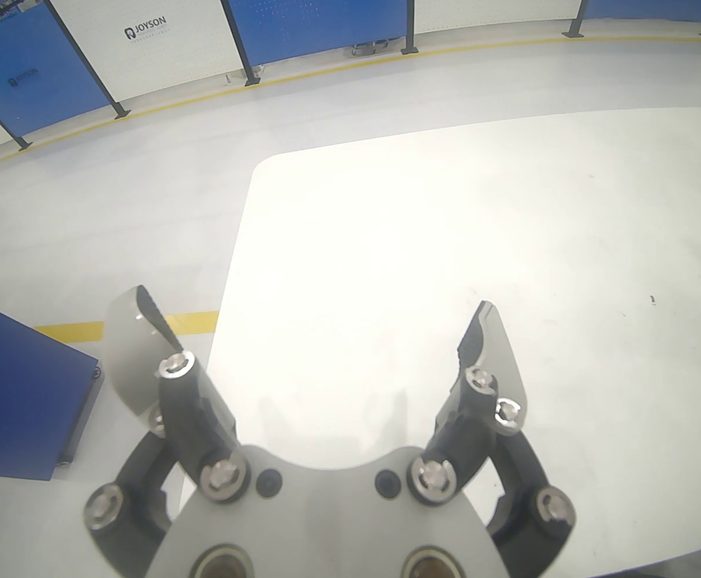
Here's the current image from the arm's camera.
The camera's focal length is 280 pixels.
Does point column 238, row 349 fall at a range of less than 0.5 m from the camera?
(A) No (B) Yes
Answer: B
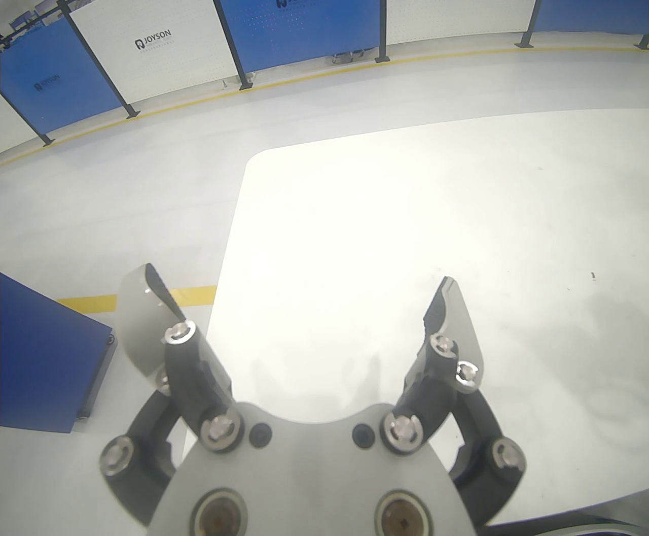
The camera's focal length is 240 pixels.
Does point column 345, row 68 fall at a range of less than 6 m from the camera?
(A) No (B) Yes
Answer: B
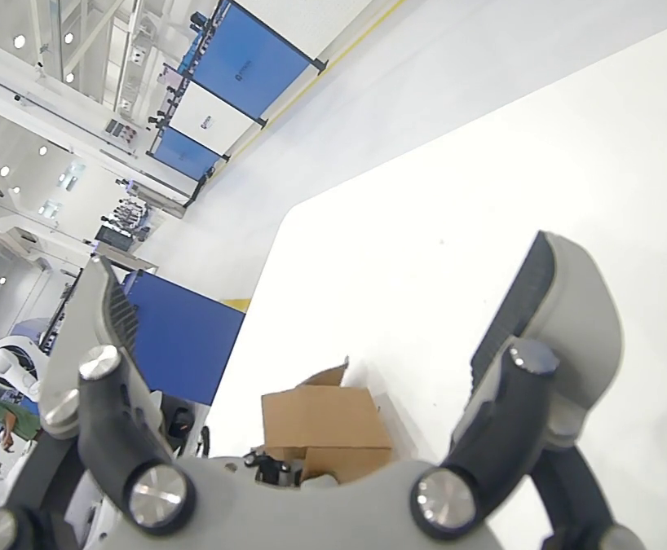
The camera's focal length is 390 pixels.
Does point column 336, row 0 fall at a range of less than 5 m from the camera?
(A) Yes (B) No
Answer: A
